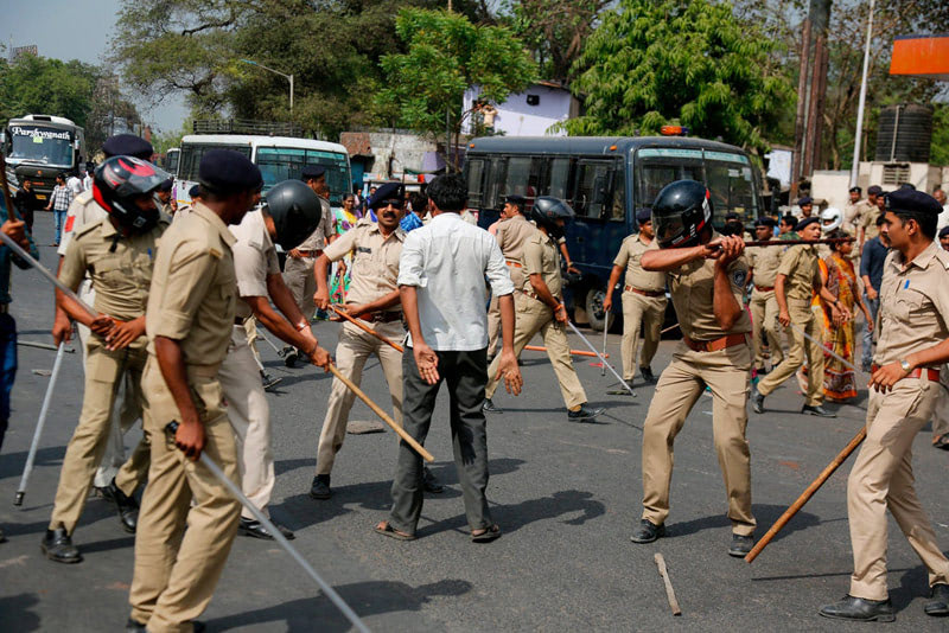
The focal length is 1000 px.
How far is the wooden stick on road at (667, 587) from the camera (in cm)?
473.2
